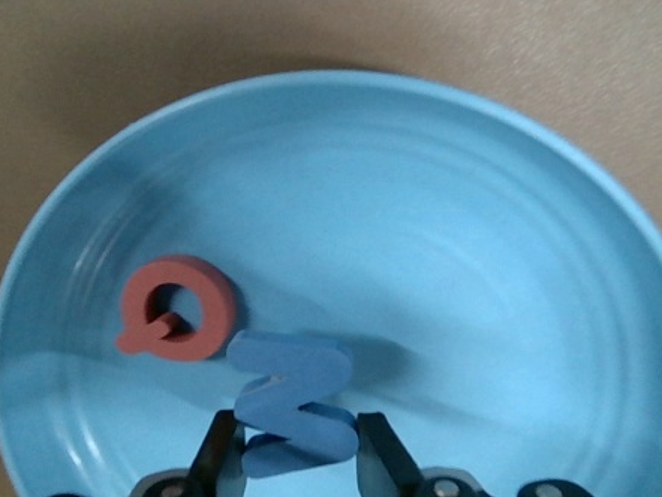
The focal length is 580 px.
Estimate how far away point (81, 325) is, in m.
0.172
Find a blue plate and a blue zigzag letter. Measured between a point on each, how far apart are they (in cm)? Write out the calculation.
Blue plate: at (394, 216), depth ≈ 16.0 cm
Blue zigzag letter: at (307, 434), depth ≈ 14.3 cm
Difference in the image plane ≈ 5.9 cm
Depth difference = 16.0 - 14.3 = 1.7 cm
Distance = √(difference in the image plane² + depth difference²) = √(5.9² + 1.7²) = 6.1 cm
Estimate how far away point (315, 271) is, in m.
0.167
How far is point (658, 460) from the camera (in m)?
0.163
